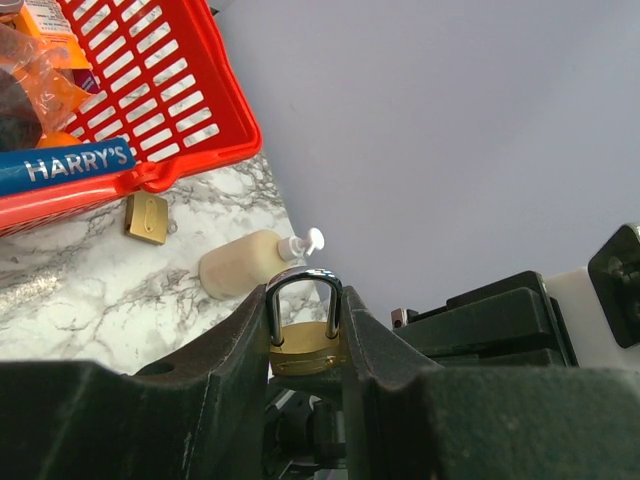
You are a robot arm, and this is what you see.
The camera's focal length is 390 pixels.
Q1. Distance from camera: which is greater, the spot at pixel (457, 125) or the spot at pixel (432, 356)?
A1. the spot at pixel (457, 125)

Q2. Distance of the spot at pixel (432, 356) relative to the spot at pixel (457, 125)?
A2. 23.3 inches

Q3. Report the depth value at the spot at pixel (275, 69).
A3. 31.9 inches

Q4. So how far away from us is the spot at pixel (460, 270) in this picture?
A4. 28.7 inches

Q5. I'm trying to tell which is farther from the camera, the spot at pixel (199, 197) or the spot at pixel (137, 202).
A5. the spot at pixel (199, 197)

